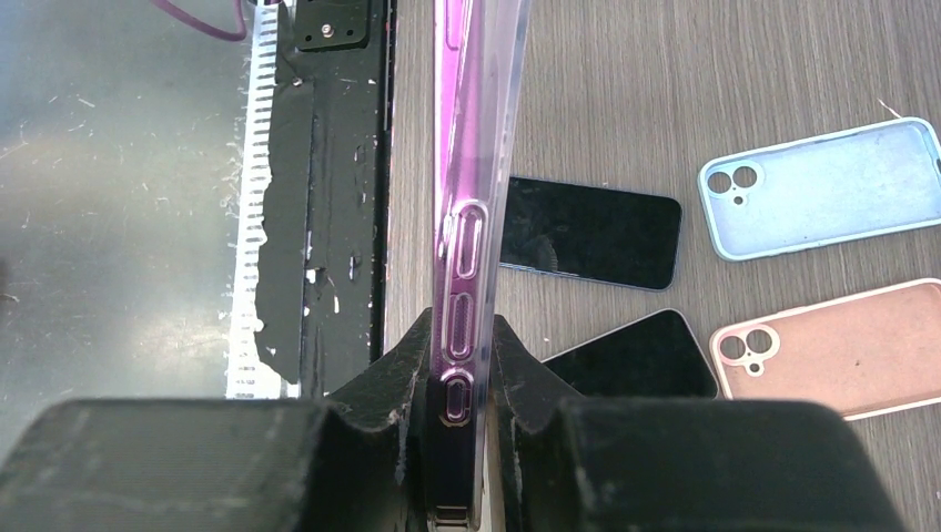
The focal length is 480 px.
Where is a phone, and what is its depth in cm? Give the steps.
Pixel: (589, 233)
Endpoints: (584, 279), (597, 188)
Apparent size = √((597 - 584)² + (279 - 188)²) = 92 px
Real size ≈ 7.0 cm
Distance from the camera = focal length · real size / apparent size = 480 · 7.0 / 92 = 36.5 cm
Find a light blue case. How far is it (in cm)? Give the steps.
Pixel: (848, 183)
Endpoints: (814, 138), (833, 242)
Apparent size = √((833 - 814)² + (242 - 138)²) = 106 px
Real size ≈ 7.6 cm
Distance from the camera = focal length · real size / apparent size = 480 · 7.6 / 106 = 34.4 cm
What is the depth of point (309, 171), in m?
0.414
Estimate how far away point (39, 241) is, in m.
0.460
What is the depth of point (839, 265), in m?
0.328
